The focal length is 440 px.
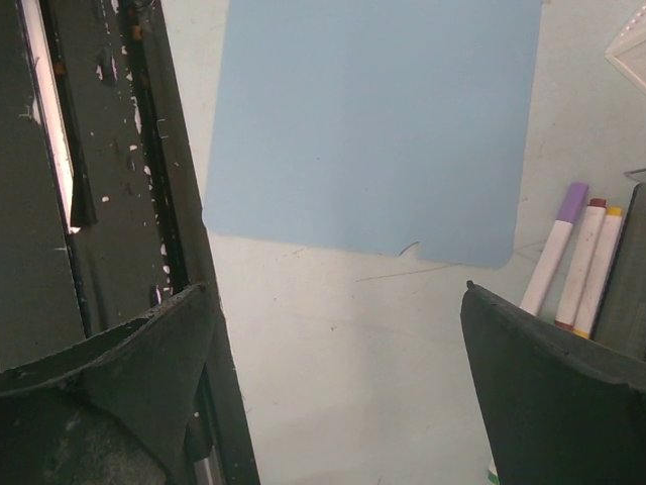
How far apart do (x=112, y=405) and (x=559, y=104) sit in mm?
333

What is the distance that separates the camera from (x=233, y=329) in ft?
0.988

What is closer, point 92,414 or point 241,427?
point 92,414

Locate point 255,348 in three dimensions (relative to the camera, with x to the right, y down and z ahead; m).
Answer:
(-0.046, 0.073, 0.302)

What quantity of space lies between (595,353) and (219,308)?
25.1 centimetres

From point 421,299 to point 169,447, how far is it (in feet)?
0.734

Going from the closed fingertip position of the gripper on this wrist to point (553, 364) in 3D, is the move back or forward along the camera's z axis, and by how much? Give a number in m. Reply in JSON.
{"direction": "back", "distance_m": 0.066}

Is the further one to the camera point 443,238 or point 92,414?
point 443,238

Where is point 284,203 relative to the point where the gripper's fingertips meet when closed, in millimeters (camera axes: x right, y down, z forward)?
(-31, -44, 151)

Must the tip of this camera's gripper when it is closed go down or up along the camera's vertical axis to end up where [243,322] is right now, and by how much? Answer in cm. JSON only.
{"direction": "down", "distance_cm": 3.8}

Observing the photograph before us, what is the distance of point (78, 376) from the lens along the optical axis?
7.6 centimetres

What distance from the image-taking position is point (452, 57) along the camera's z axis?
0.302 meters

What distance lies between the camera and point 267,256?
30.1cm

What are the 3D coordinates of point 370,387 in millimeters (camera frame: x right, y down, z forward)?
(34, 102, 306)

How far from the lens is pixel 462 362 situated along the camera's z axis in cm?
30.9

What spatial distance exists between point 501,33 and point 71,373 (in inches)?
13.04

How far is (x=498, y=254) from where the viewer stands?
30.7cm

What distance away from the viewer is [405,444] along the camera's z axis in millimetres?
309

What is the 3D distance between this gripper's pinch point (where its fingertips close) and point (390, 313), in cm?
16.5

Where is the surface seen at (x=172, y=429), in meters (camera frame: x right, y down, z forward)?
(-0.039, 0.048, 0.112)

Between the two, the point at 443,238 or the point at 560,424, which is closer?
the point at 560,424

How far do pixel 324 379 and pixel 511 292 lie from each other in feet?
0.484

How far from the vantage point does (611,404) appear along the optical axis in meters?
0.065

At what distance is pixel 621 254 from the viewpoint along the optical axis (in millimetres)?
300

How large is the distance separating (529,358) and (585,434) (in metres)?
0.023
